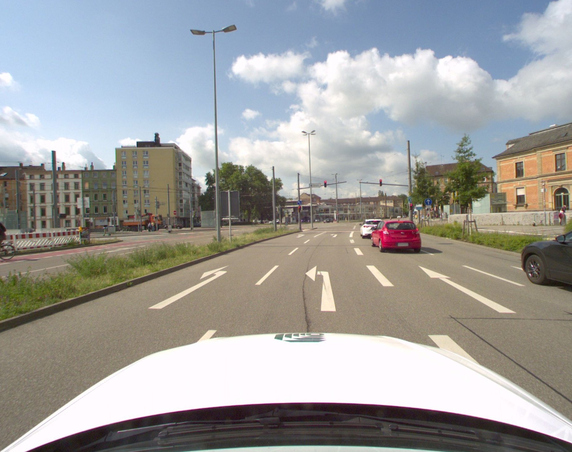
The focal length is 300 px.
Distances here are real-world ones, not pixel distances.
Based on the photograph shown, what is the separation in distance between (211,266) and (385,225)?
25.1ft

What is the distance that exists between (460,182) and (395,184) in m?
19.6

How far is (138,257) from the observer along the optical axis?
10766 millimetres

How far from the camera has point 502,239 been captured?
13478 mm

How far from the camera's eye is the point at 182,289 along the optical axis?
22.3ft

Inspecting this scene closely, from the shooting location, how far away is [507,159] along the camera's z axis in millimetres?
49417

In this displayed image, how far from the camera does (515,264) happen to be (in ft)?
31.4

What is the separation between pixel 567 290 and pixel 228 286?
23.1 feet

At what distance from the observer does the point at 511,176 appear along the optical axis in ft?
160

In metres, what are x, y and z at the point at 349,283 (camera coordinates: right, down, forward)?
(1.50, 1.32, 7.15)

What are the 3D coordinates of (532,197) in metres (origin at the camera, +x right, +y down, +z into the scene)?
(38.31, -4.33, 45.83)

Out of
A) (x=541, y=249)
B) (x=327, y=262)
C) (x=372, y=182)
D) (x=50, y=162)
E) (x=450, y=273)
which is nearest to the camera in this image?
(x=541, y=249)

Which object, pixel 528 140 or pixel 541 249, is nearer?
pixel 541 249

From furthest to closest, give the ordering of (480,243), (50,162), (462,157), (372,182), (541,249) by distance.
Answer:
(372,182)
(50,162)
(462,157)
(480,243)
(541,249)

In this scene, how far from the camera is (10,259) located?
572 inches

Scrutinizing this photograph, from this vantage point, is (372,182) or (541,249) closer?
(541,249)

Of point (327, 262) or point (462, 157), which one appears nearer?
point (327, 262)

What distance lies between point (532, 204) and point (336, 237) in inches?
1625

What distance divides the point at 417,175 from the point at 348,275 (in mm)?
24181

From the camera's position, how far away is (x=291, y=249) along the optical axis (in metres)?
15.0

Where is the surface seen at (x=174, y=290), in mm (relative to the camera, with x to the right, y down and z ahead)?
(-2378, 1368, 6655)

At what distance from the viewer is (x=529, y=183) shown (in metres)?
46.2

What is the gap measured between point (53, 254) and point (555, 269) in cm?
2025
